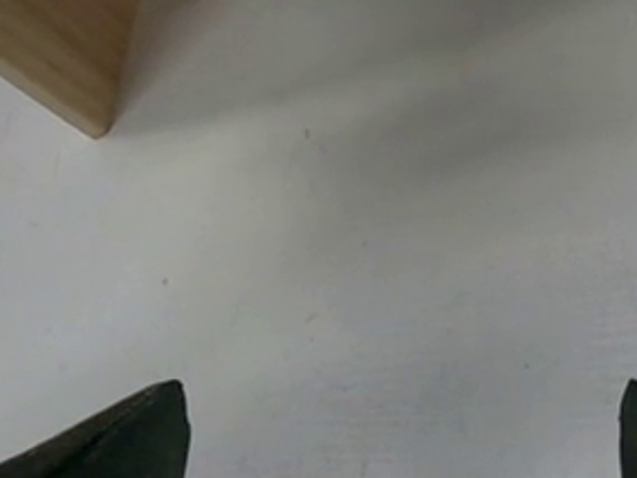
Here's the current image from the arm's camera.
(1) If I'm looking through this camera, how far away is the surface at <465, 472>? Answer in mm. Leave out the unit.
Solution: 311
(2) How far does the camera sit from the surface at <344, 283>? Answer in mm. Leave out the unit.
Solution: 386
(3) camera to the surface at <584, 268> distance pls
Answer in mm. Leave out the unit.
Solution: 319
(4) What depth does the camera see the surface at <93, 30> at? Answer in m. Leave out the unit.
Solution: 0.571
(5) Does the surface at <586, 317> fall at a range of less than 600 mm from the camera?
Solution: Yes.
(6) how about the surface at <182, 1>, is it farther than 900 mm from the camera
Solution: No.
